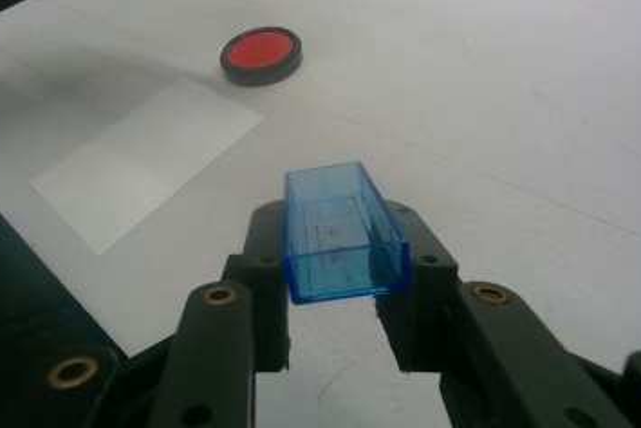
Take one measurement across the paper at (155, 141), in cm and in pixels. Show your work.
Actual size ≈ 14.4 cm
Edge pixels: (65, 218), (213, 94)
Size in the image = √((213 − 65)² + (218 − 94)²) = 193 px
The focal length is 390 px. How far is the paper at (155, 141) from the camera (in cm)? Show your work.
Depth = focal length × actual size ÷ size in the image = 390 × 14.4 ÷ 193 = 29.1 cm
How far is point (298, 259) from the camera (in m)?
0.079
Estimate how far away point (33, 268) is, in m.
0.249
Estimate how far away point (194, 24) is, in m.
0.399
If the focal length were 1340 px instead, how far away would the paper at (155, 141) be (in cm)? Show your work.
Depth = focal length × actual size ÷ size in the image = 1340 × 14.4 ÷ 193 = 100.0 cm
